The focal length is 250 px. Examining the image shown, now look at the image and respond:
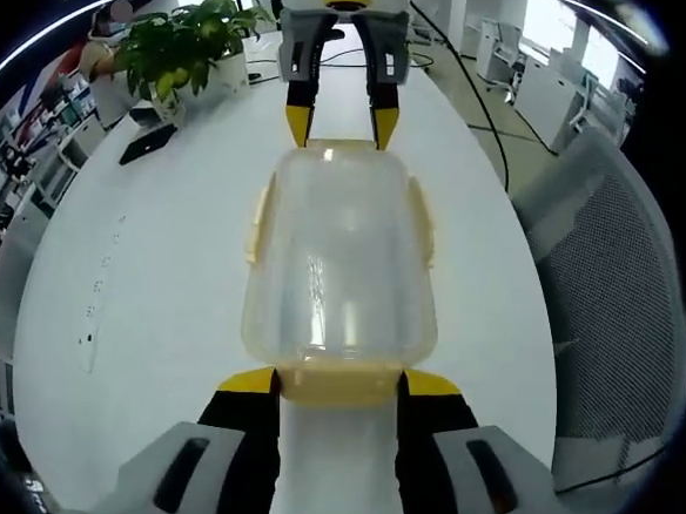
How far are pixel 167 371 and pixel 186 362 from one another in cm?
2.9

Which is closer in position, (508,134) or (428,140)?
(428,140)

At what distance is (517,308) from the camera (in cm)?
20.8

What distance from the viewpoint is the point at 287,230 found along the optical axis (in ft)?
0.657

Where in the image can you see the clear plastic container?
(338, 259)

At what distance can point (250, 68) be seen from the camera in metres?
0.596

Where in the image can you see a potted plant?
(186, 48)

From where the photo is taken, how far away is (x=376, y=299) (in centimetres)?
17.7

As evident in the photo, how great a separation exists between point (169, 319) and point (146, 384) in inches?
3.27

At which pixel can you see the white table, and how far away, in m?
(145, 271), 0.246 m

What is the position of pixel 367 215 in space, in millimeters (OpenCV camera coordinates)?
(20, -35, 206)

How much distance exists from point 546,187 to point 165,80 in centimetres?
67.4

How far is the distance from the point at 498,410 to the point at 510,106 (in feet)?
10.800

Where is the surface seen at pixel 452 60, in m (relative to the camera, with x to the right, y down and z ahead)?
(1.856, -3.297, 2.879)

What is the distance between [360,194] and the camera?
0.694 ft

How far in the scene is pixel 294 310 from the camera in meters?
0.175

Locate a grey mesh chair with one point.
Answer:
[610,283]

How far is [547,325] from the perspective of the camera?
0.638ft

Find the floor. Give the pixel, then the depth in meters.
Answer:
(511,126), 1.818 meters

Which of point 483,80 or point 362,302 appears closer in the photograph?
point 362,302

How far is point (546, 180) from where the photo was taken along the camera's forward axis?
221mm

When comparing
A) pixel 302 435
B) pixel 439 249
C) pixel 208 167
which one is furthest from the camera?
pixel 208 167
